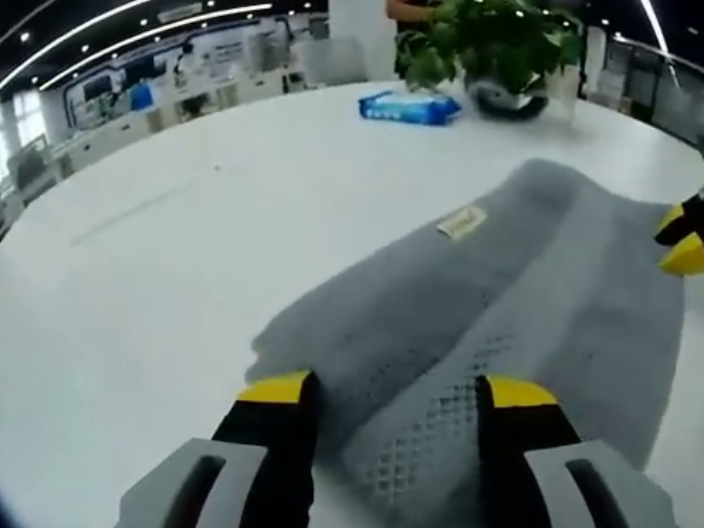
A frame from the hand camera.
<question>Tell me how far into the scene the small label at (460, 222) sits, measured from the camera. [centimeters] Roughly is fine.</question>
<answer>~20 cm</answer>
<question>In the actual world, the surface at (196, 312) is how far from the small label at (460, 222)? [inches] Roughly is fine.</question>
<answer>~7 in</answer>
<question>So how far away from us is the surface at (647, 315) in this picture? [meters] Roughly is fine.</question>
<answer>~0.11 m</answer>
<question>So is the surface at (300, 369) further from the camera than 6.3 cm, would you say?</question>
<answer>yes</answer>
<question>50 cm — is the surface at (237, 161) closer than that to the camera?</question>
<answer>yes</answer>
